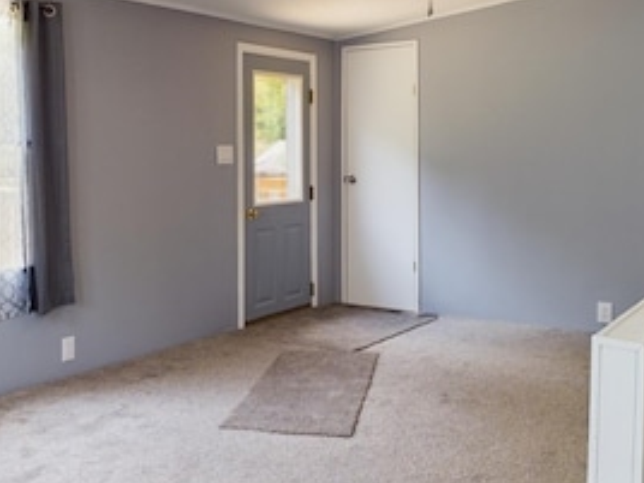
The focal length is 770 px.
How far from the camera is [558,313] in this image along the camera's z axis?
5643 mm

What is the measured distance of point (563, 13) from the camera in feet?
17.4

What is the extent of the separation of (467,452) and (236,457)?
1.00m

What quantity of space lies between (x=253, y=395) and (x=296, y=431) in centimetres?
55

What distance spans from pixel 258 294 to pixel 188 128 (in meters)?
1.46

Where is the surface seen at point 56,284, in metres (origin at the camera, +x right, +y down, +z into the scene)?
(-1.46, 0.22, 4.28)

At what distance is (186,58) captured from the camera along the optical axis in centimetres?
506

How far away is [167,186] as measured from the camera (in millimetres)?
5030

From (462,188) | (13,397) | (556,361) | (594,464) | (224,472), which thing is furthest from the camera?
(462,188)

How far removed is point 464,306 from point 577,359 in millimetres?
1228

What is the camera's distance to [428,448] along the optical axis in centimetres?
363

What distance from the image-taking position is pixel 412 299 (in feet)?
20.7

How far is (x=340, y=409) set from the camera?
408cm

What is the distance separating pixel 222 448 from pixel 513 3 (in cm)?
378

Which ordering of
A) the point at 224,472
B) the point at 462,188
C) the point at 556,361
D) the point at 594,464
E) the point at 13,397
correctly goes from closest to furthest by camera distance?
the point at 594,464 < the point at 224,472 < the point at 13,397 < the point at 556,361 < the point at 462,188

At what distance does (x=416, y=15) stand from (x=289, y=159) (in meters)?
1.51

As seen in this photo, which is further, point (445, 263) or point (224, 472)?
point (445, 263)

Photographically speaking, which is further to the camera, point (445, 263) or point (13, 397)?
point (445, 263)

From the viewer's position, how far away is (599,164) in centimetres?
533

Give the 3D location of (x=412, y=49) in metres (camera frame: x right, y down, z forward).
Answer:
(0.72, -1.55, 6.03)

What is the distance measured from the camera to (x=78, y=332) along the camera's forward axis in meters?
4.55

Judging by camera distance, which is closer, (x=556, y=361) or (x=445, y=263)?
(x=556, y=361)

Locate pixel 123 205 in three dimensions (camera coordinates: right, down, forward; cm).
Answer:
(-122, -24, 473)
